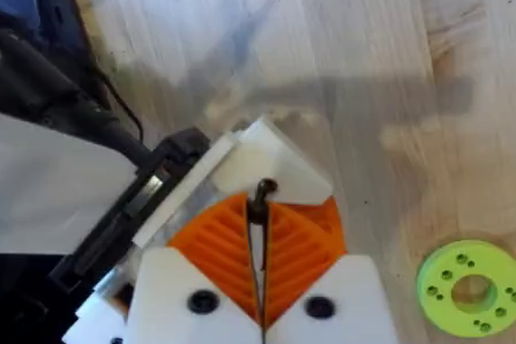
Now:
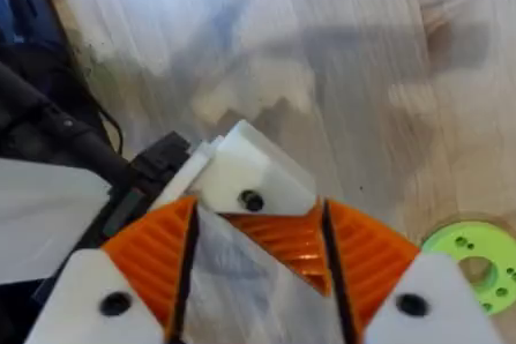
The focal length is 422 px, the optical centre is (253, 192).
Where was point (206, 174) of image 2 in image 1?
[228, 162]
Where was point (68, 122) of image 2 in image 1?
[98, 110]
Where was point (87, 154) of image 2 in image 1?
[113, 139]
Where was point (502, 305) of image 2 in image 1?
[501, 325]
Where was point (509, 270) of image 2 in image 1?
[508, 290]
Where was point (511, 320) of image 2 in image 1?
[510, 342]
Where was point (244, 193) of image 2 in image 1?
[265, 181]
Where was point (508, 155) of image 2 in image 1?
[508, 176]
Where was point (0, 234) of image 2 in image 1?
[33, 200]
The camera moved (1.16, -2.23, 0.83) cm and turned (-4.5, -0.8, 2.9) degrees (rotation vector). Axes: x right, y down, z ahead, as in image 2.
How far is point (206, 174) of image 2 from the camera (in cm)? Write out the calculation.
Match in image 1: (228, 162)
Lens distortion: small
Without the rotation = (228, 162) rotated by (4.5, 0.8, -2.9) degrees = (231, 130)
Parallax in y = 130 - 174 = -44 px
Pixels from centre = 130 - 192 = -62 px
Depth = (focal length * move down - pixels from centre * move ahead) / parallax = (422 * (-2.23) - (-62) * 0.83) / (-44) = (-941.06 - (-51.46)) / (-44) = -889.6 / (-44) = 20.2 cm
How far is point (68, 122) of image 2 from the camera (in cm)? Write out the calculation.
Match in image 1: (98, 110)
Lens distortion: small
Without the rotation = (98, 110) rotated by (4.5, 0.8, -2.9) degrees = (97, 84)
Parallax in y = 84 - 122 = -38 px
Pixels from centre = 84 - 192 = -108 px
Depth = (focal length * move down - pixels from centre * move ahead) / parallax = (422 * (-2.23) - (-108) * 0.83) / (-38) = (-941.06 - (-89.64)) / (-38) = -851.42 / (-38) = 22.4 cm
